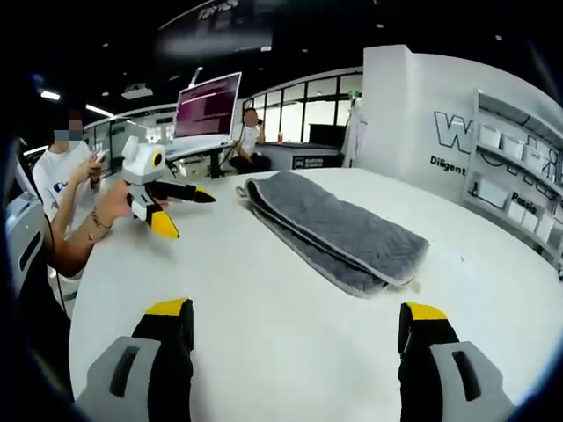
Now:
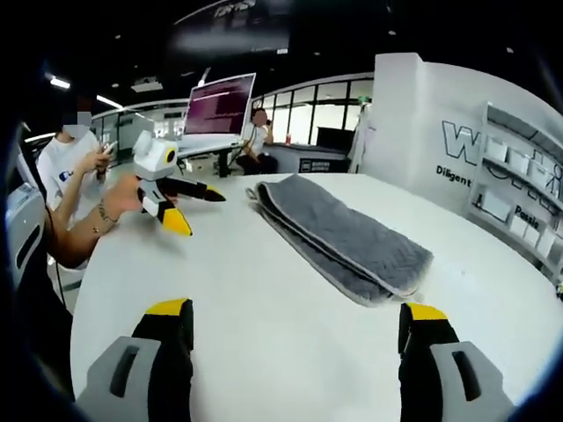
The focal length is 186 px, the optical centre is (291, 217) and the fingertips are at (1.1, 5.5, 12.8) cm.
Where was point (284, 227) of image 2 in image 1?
[274, 222]
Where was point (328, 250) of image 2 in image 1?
[319, 242]
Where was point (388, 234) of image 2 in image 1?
[380, 223]
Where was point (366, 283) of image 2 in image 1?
[360, 273]
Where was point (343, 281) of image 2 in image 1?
[335, 273]
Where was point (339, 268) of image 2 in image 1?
[330, 260]
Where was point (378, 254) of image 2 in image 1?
[371, 244]
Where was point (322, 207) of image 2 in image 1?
[312, 200]
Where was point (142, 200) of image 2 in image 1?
[131, 205]
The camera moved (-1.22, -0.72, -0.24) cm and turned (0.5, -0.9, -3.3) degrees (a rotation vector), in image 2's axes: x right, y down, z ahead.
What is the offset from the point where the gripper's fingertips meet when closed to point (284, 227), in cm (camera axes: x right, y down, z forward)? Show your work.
Same point in image 1: (274, 222)
Lens distortion: small
Corrected for the turn = (274, 222) rotated by (-0.5, 0.9, 3.3) degrees = (277, 223)
Disparity in x = 277 - 284 = -7 px, too small to triangulate
Depth by eye ≈ 33.2 cm
Right of the camera = (x - centre x) * depth / focal length = (284 - 291) * 33.2 / 186 = -1.2 cm
Down from the camera = (y - centre y) * depth / focal length = (227 - 217) * 33.2 / 186 = 1.8 cm
From the fingertips = (right, down, depth) - fingertips = (-1.2, 1.8, 33.2) - (1.1, 5.5, 12.8) = (-2.3, -3.7, 20.4) cm
Between the fingers? no
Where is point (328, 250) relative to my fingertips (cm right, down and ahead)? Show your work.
Same point in image 1: (319, 242)
Lens distortion: small
Corrected for the turn = (319, 242) rotated by (-0.5, 0.9, 3.3) degrees = (320, 245)
Disparity in x = 320 - 328 = -8 px, too small to triangulate
Depth by eye ≈ 26.2 cm
Right of the camera ≈ 5.4 cm
Down from the camera ≈ 4.7 cm
From the fingertips = (right, down, depth) - fingertips = (5.4, 4.7, 26.2) - (1.1, 5.5, 12.8) = (4.3, -0.8, 13.4) cm
Between the fingers? no
